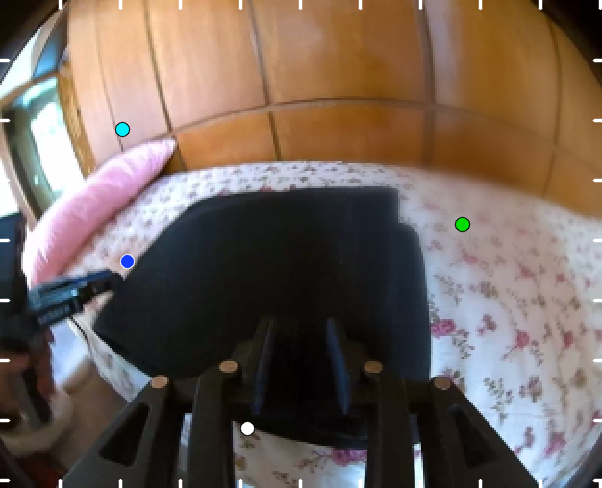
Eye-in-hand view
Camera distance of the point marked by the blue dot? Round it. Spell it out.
Thirty centimetres.
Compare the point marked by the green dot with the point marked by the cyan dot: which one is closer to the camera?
The point marked by the green dot.
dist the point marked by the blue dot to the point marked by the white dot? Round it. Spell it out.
Thirty-two centimetres.
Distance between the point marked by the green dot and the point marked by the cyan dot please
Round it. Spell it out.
One hundred ten centimetres.
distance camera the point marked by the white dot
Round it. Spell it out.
Thirteen centimetres.
